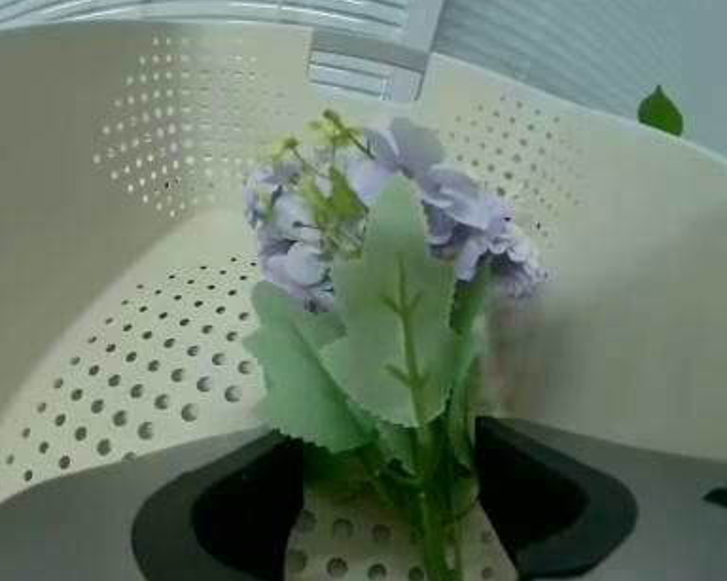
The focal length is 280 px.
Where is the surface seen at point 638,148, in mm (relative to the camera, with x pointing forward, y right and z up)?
(74, 105, 56)

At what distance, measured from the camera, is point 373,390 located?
6.9 cm

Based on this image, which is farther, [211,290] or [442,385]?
[211,290]

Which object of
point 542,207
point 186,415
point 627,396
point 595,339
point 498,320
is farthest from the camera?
point 498,320

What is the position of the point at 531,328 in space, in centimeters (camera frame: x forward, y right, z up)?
(12.8, 8.4, -1.9)

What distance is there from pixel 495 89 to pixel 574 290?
123mm

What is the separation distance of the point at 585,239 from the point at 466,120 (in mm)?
99

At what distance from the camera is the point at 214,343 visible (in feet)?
0.438

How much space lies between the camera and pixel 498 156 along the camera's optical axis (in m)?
0.154

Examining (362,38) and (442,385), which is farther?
(362,38)

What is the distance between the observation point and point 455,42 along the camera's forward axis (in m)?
0.275

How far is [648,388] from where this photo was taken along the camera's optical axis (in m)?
0.059

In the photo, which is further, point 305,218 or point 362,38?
point 362,38

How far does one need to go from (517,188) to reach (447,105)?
67 millimetres

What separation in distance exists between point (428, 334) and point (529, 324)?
92 mm

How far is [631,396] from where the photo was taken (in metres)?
0.065

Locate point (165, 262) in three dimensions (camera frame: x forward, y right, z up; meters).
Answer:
(0.163, -0.124, 0.018)

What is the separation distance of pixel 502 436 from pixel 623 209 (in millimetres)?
97

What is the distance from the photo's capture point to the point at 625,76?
283 millimetres

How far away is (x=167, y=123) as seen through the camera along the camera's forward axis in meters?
0.148

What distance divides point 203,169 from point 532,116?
0.218 m

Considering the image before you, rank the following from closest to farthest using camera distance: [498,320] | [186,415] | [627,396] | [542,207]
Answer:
[627,396] → [186,415] → [542,207] → [498,320]

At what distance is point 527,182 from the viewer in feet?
0.498
